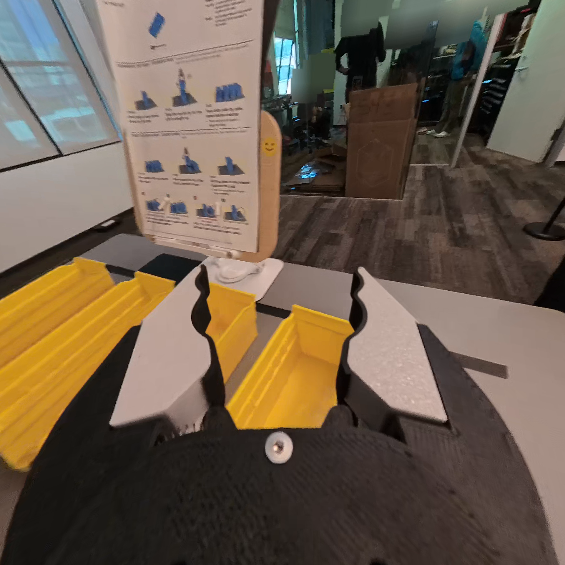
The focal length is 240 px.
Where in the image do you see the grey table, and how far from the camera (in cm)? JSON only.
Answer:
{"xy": [471, 330], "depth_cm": 41.6}

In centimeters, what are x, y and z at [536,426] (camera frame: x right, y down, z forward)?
(32.3, 18.3, 30.2)

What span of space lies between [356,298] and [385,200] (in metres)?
2.800

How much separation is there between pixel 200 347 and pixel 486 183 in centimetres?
355.9

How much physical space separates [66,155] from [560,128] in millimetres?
5301

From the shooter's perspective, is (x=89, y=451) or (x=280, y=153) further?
(x=280, y=153)

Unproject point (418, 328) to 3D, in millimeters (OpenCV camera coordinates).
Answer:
(49, 17, 86)

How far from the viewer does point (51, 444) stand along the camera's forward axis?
0.178 ft

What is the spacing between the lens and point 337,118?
184.91 inches

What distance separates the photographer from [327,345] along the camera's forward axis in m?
0.371

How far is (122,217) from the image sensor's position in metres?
3.015

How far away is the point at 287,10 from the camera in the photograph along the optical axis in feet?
15.665

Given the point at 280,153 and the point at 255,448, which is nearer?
the point at 255,448

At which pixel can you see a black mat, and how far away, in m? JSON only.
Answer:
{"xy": [165, 266], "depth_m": 0.671}

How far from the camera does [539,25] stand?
104.83 inches

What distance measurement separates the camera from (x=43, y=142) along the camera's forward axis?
7.489 ft

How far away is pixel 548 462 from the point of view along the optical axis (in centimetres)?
27.4

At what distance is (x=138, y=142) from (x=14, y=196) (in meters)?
2.780
